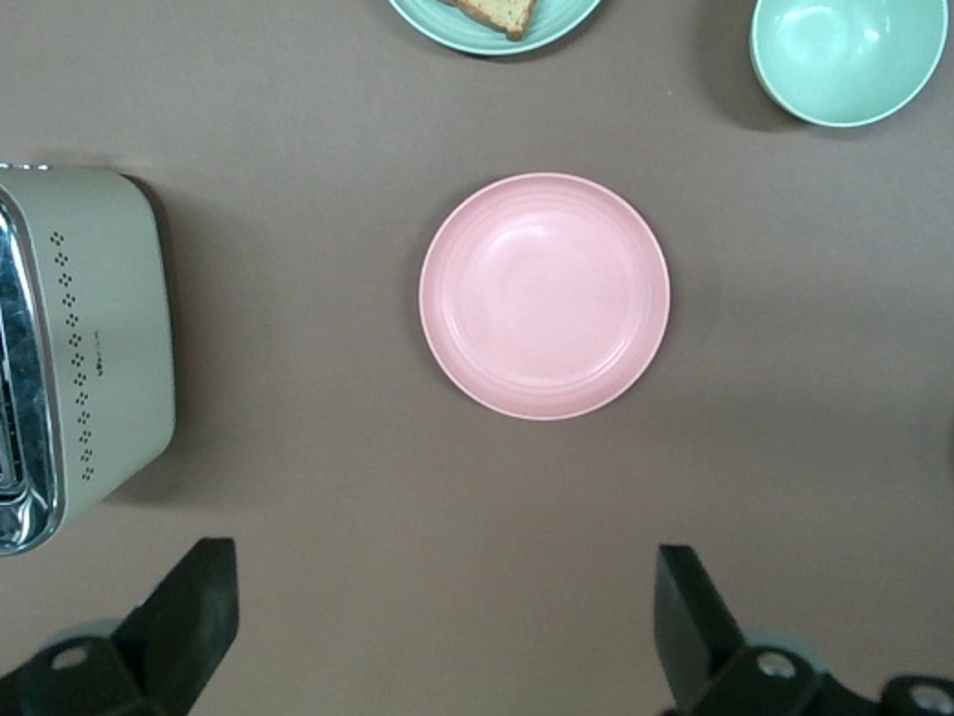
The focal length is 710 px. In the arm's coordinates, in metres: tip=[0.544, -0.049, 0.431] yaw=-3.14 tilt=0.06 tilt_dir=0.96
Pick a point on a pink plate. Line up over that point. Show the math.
Pink plate: pixel (545, 279)
Where the gripper would land: (499, 316)
Error right in the picture ≈ 0.039 m
Error up in the picture ≈ 0.030 m
Picture right, in the arm's axes = (cos(yaw), sin(yaw)) = (cos(-3.14), sin(-3.14)) = (-1.000, -0.002)
Picture up, in the arm's axes = (-sin(yaw), cos(yaw)) = (0.002, -1.000)
Move = error right × picture right + error up × picture up = 0.039 × (-1.000, -0.002) + 0.030 × (0.002, -1.000) = (-0.039, -0.030) m
Target = tip + move = (0.544, -0.049) + (-0.039, -0.030) = (0.505, -0.079) m
Distance to move = √((-0.039)² + (-0.030)²) = 0.049 m
Lined up to begin with (within 0.02 m)? 0.049 ≥ 0.02, so no
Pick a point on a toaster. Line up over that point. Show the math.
Toaster: pixel (35, 333)
Where the gripper would land: (499, 316)
Error right in the picture ≈ -0.278 m
Error up in the picture ≈ 0.017 m, ignoring height (the point only appears below the landing spot because of the viewpoint)
Picture right, in the arm's axes = (cos(yaw), sin(yaw)) = (cos(-3.14), sin(-3.14)) = (-1.000, -0.002)
Picture up, in the arm's axes = (-sin(yaw), cos(yaw)) = (0.002, -1.000)
Move = error right × picture right + error up × picture up = -0.278 × (-1.000, -0.002) + 0.017 × (0.002, -1.000) = (0.278, -0.016) m
Target = tip + move = (0.544, -0.049) + (0.278, -0.016) = (0.822, -0.065) m
Distance to move = √(0.278² + (-0.016)²) = 0.278 m
Lined up to begin with (within 0.02 m)? 0.278 ≥ 0.02, so no
